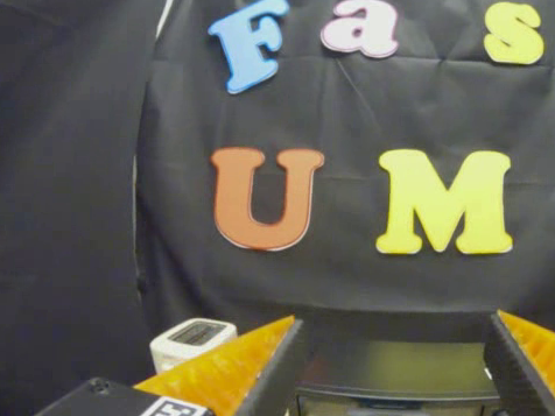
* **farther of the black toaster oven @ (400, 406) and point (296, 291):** Point (296, 291)
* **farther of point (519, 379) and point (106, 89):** Point (106, 89)
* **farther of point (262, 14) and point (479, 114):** Point (262, 14)
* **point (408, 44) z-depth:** 96.8 centimetres
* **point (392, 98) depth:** 95.3 centimetres
